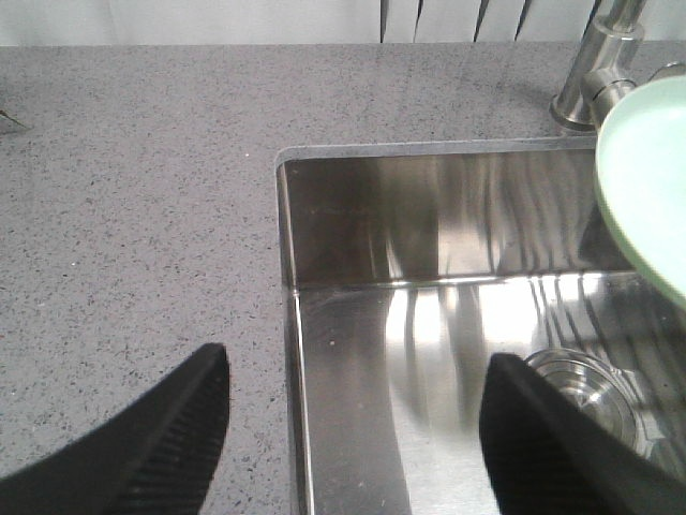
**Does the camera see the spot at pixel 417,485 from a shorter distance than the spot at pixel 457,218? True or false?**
True

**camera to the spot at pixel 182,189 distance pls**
16 inches

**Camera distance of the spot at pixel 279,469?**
11 inches

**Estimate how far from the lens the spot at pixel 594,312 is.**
24 inches

